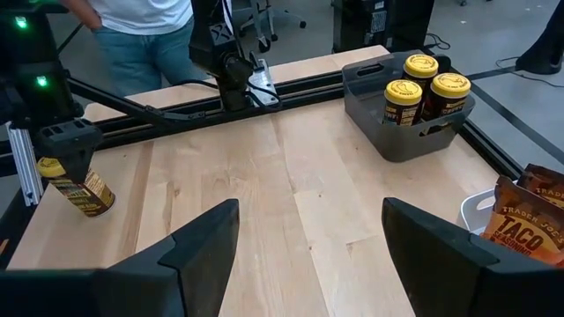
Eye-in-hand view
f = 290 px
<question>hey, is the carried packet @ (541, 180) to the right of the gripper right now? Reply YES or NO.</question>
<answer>YES.</answer>
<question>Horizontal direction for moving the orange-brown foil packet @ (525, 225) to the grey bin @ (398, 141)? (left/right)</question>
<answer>Left.</answer>
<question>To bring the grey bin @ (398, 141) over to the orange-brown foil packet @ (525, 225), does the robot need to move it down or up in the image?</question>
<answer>Down.</answer>
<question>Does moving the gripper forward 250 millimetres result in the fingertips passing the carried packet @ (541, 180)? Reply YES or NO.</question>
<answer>YES.</answer>
